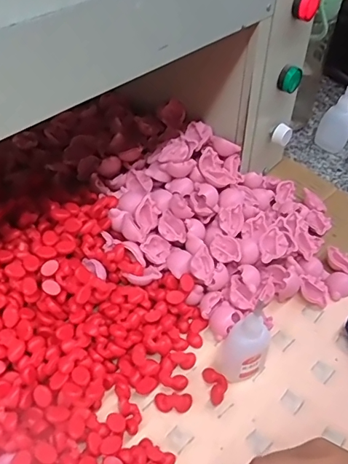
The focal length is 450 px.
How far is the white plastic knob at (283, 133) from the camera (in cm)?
53.4
